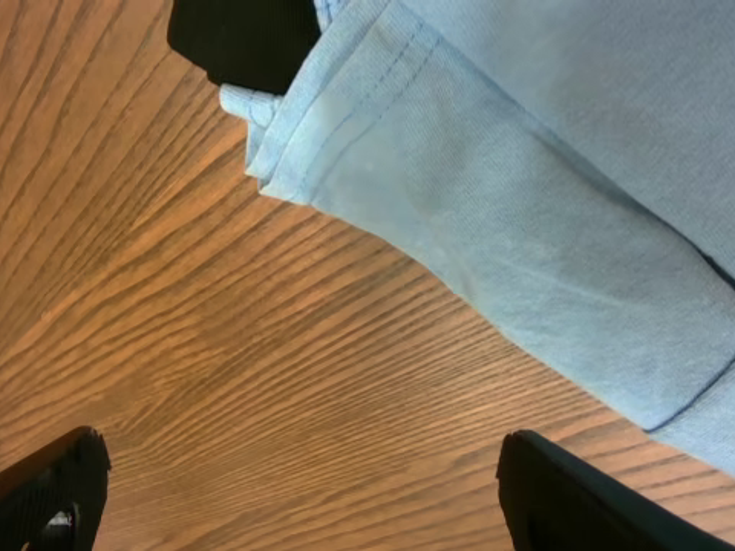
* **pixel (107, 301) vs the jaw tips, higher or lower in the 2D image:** higher
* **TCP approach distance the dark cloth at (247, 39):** 2.8 inches
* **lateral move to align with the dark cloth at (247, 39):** 0.6 inches to the left
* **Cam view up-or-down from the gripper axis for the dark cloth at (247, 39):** up
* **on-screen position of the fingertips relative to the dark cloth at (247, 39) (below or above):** below
